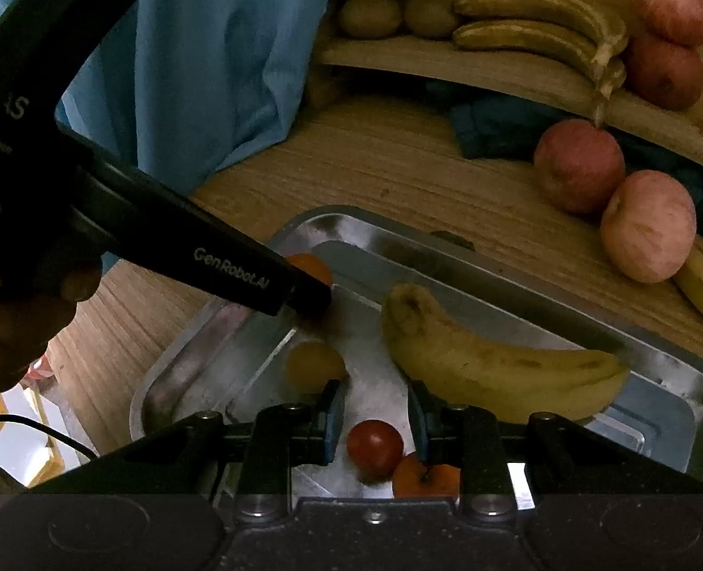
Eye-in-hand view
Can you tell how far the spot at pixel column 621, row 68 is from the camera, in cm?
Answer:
approx. 19.7 cm
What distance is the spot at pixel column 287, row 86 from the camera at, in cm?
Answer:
approx. 33.0 cm
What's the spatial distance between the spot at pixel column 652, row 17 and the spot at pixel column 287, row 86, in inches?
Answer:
approx. 12.0 in
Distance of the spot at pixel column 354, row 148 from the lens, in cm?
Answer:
approx. 32.7 cm
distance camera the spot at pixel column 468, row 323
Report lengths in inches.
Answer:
approx. 8.1 in
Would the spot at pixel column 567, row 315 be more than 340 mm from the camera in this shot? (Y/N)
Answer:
N
